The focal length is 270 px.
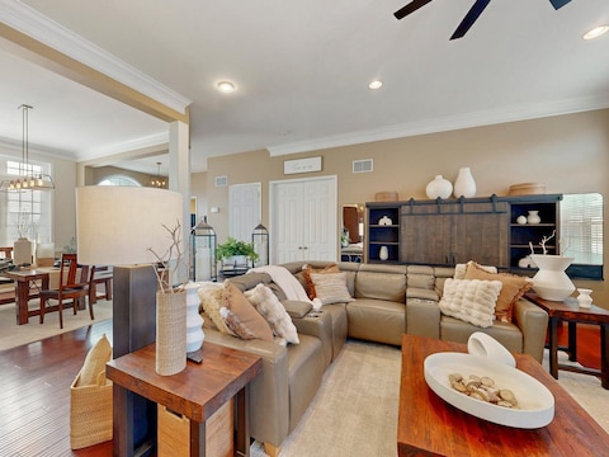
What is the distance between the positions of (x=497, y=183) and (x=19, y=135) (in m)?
8.05

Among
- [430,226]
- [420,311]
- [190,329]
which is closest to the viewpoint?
[190,329]

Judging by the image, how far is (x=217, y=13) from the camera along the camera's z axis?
2089 mm

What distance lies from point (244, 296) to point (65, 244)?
20.7ft

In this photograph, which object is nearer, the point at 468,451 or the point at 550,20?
the point at 468,451

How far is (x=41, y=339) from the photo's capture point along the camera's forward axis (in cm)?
288

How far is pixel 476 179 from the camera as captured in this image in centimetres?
438

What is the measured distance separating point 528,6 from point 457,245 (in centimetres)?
276

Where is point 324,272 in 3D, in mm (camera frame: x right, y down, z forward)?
(211, 539, 3380)

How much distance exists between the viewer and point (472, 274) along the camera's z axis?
3.01 m

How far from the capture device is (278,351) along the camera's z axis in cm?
154

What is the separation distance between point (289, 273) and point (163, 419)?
1.89m

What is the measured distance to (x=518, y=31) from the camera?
98.2 inches

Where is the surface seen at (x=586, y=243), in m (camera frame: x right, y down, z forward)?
(3.67, 0.19, 3.91)

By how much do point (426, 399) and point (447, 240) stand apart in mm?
3230

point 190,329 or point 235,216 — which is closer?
point 190,329

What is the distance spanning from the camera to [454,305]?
9.07 ft

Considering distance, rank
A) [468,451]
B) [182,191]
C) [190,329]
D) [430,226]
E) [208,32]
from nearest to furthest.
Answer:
[468,451], [190,329], [208,32], [182,191], [430,226]

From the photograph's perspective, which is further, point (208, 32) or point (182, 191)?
point (182, 191)

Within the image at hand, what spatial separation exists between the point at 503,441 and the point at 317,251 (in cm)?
427

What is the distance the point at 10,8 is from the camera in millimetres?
1846

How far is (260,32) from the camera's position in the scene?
91.2 inches

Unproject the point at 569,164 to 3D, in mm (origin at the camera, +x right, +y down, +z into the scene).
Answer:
(3522, -862, 3987)
